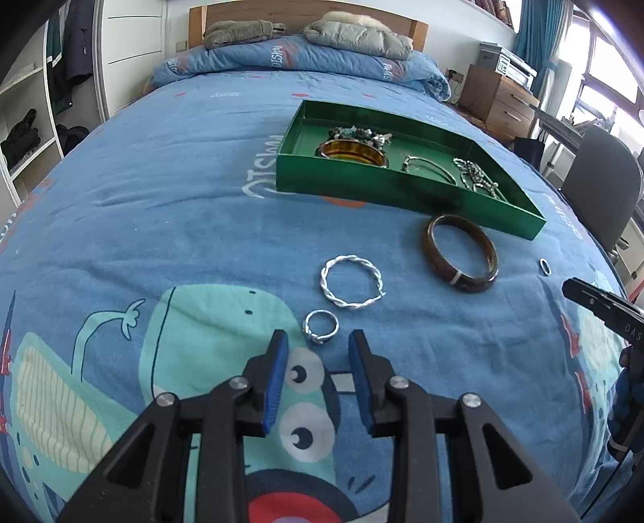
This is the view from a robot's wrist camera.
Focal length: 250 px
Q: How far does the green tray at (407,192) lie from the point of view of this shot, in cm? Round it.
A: 19 cm from the camera.
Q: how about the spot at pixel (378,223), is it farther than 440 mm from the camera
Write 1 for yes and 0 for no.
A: 0
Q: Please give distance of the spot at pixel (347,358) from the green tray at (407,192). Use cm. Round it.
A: ~14 cm
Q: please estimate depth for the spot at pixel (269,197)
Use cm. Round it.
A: Maybe 19 cm.
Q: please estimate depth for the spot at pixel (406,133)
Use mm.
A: Depth: 337 mm.
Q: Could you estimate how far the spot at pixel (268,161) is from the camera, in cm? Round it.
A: 23 cm.
